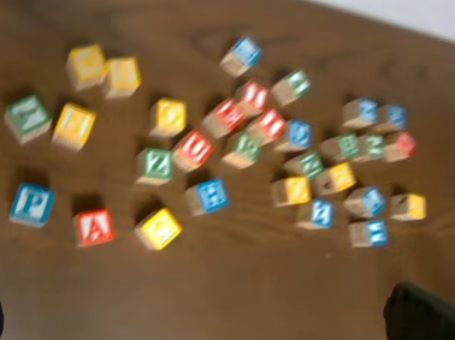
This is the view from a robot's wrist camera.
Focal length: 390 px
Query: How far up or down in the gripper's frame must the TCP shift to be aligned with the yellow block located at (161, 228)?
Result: down by 15.1 cm
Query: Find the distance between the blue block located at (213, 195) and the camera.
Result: 41.5 cm
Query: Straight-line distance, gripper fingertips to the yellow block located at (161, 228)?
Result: 29.2 cm
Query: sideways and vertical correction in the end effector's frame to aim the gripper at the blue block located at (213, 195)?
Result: right by 2.4 cm, then down by 13.7 cm
